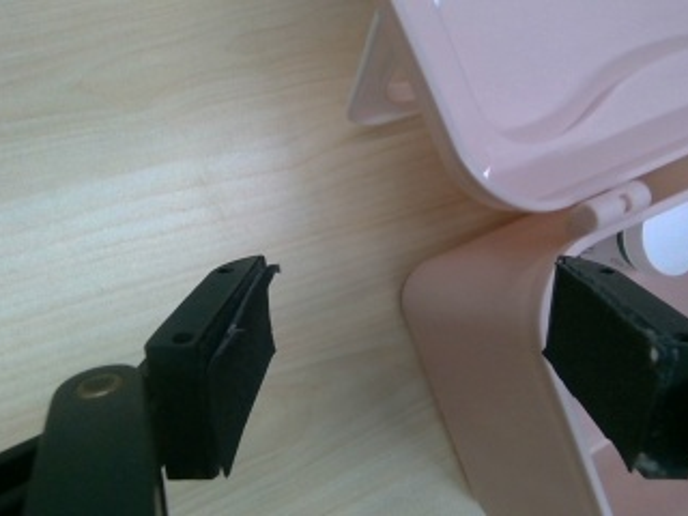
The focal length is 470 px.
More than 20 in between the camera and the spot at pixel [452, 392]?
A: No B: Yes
A: No
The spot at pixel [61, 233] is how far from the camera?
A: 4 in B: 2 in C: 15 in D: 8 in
D: 8 in
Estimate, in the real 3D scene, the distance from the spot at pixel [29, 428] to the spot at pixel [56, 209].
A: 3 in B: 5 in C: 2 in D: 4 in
D: 4 in
